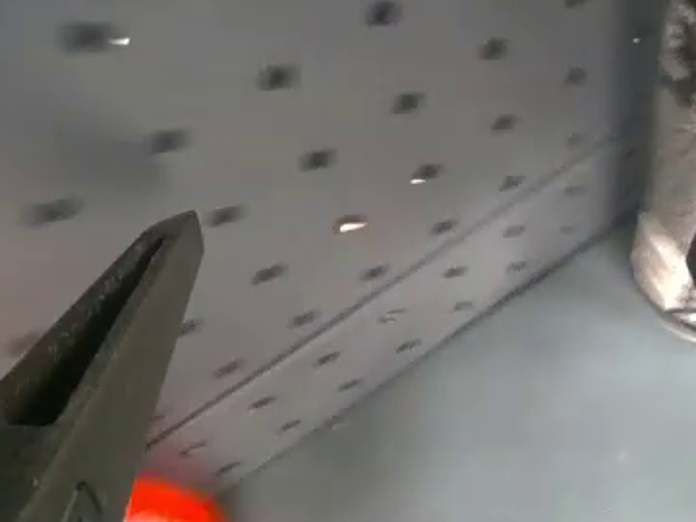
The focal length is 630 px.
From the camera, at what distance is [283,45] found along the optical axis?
127 millimetres

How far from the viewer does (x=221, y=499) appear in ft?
0.771

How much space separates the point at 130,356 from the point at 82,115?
47 millimetres

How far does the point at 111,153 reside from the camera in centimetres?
12.5

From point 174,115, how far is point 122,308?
0.042 m

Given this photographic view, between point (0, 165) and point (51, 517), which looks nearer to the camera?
point (51, 517)

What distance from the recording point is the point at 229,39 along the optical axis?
120 millimetres

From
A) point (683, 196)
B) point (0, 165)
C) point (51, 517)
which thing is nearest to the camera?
point (51, 517)

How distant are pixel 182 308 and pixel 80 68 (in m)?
0.045

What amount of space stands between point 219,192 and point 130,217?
20 millimetres

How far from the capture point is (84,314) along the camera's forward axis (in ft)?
0.323

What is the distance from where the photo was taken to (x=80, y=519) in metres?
0.083

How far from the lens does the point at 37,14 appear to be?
0.102m

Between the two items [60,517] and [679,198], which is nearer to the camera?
[60,517]

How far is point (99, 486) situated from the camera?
8.9 centimetres

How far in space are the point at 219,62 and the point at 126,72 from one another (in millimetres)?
17

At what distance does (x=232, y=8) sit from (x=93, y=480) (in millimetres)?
81

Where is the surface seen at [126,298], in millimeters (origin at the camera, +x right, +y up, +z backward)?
(-35, -6, -106)

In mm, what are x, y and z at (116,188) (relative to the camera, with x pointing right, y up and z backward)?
(-46, 14, -131)

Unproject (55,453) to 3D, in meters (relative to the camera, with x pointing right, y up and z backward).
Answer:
(-0.034, -0.023, -0.077)

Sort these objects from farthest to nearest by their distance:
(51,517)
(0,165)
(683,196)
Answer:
(683,196)
(0,165)
(51,517)

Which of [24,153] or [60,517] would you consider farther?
[24,153]

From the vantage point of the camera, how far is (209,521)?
0.740 feet
